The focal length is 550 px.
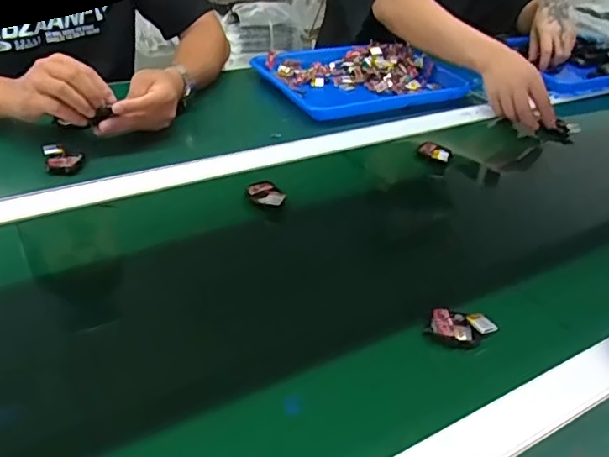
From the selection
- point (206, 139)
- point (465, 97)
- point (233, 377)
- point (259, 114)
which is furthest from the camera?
point (233, 377)

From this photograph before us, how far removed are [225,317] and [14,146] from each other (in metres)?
0.72

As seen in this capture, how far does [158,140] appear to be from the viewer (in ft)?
2.49

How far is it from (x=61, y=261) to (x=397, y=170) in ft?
2.50

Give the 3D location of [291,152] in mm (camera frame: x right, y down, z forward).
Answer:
(-17, -104, 758)

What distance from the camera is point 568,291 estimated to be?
89.6cm

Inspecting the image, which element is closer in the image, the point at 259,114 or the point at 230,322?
the point at 259,114

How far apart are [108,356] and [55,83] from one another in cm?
69.9

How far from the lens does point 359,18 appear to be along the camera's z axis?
3.541 feet

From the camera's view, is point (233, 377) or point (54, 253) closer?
point (54, 253)

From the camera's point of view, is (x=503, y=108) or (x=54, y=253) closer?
(x=503, y=108)

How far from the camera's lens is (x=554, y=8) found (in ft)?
3.43

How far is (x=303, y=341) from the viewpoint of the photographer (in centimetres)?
135.8

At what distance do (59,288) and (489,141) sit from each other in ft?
2.77

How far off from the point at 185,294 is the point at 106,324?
0.18 metres

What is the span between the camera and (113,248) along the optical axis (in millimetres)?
1148

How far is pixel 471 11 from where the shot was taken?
1.25 meters

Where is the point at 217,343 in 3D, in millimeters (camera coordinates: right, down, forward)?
(-202, 268, 1289)

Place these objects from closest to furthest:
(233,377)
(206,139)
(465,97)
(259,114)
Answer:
(206,139), (259,114), (465,97), (233,377)

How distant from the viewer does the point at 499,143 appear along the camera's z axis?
90.2 cm

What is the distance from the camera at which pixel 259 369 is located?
4.352 ft

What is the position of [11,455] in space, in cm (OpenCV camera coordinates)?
(-42.7, 33.1, 80.4)

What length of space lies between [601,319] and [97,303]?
0.94 meters
